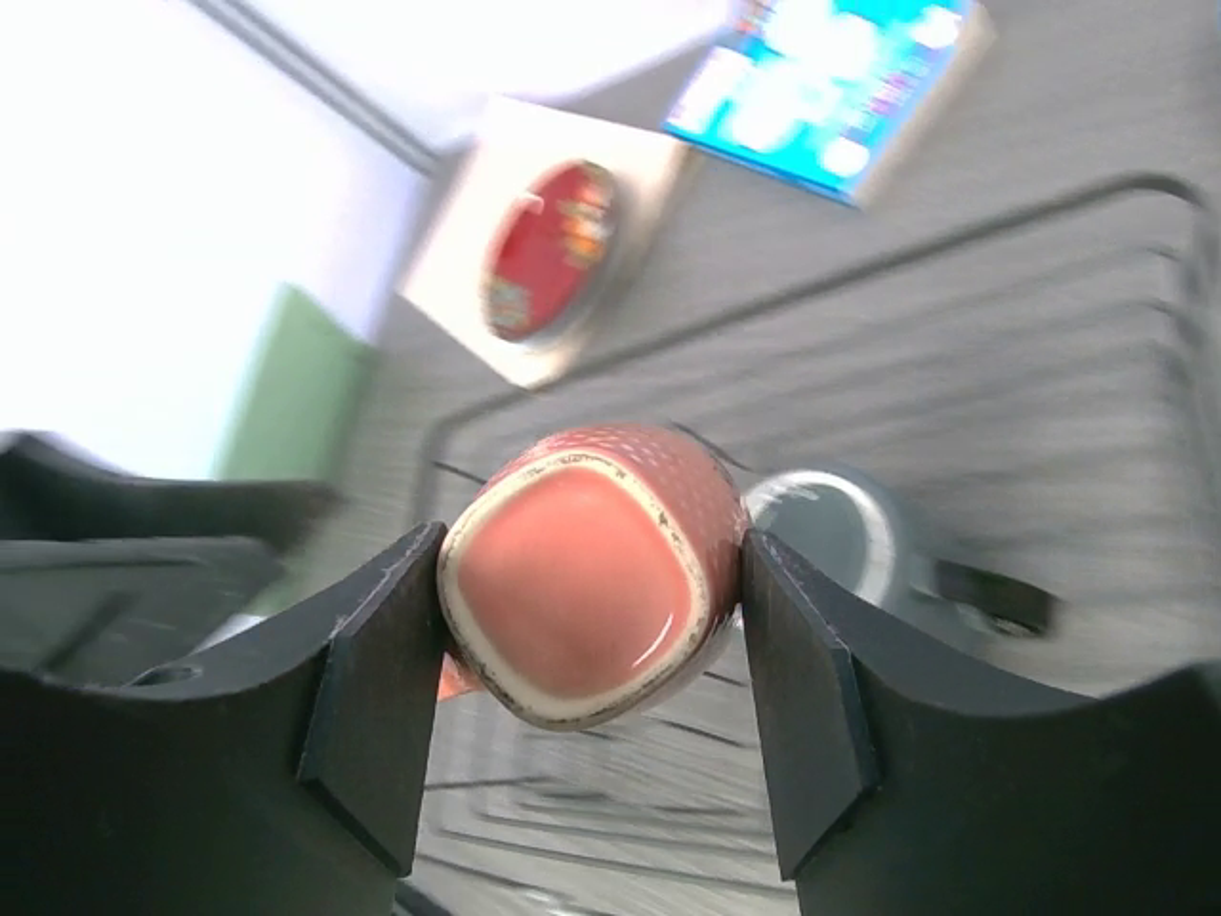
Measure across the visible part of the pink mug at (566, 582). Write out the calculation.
Physical span: about 6.0 cm
Endpoints: (451, 626), (746, 515)
Apparent span = sqrt((746 - 451)^2 + (626 - 515)^2) = 315 px
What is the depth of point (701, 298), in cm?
52.7
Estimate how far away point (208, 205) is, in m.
0.74
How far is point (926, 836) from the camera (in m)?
0.06
